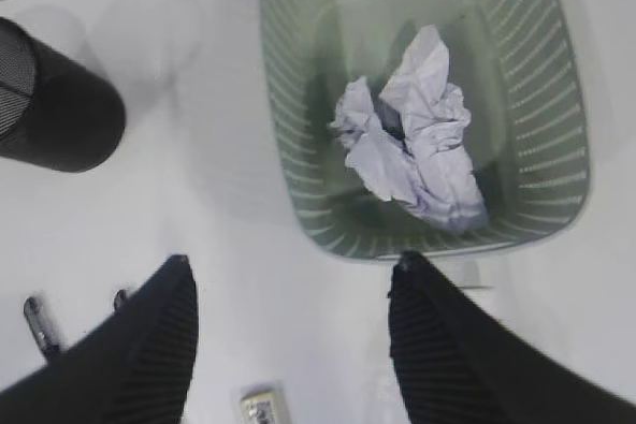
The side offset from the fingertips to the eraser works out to 1.3 cm left.
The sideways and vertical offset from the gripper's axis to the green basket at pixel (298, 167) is 0.8 cm right and 5.8 cm down.
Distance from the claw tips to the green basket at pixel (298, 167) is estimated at 18.5 cm.
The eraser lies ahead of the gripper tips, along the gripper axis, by 13.9 cm.
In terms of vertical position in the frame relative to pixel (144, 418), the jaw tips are further up.
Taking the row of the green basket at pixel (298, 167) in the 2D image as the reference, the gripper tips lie below it.
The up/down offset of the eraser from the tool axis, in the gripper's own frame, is 21.2 cm down.
